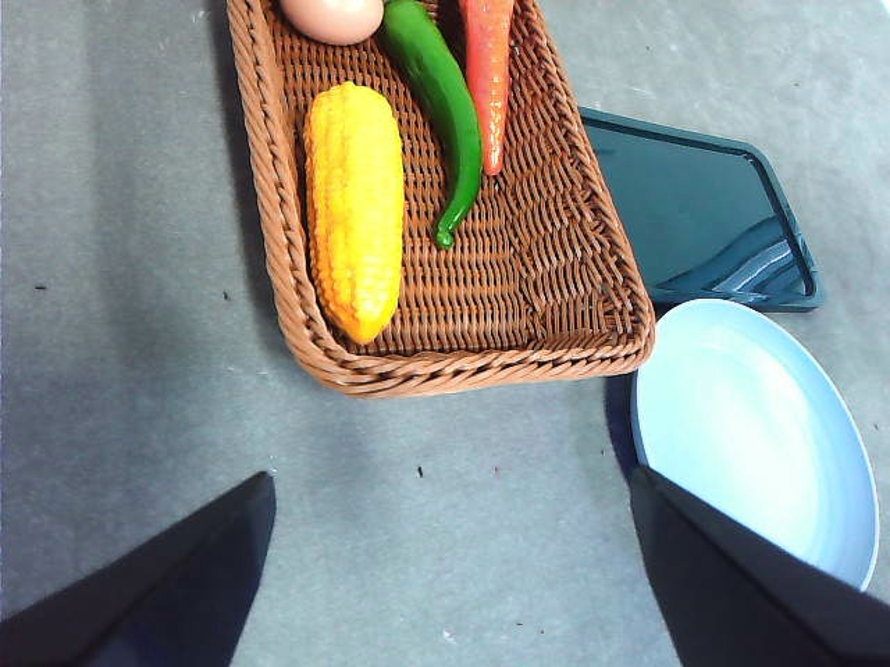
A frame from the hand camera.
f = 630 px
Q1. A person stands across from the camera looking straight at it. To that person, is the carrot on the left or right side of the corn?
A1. left

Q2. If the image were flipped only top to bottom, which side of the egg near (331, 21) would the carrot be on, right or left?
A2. right

